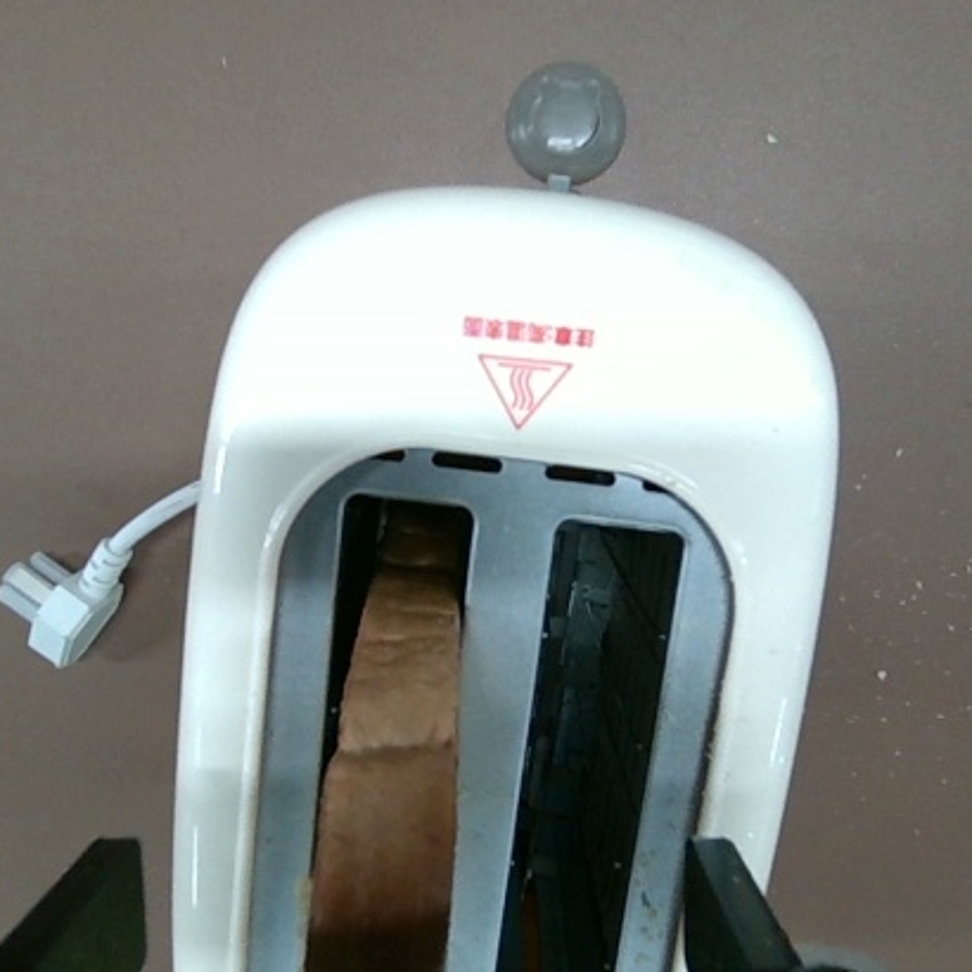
Input: You're looking through the wrist camera. How would you move to aim straight at the browned slice located at (385, 811) (inches)? Round it.
Output: 0 left; 1 up
Input: What's the move from fingertips to the white toaster located at (515, 430), per gripper axis (inches)? Round it.
Output: 1 right; 3 up; 1 forward
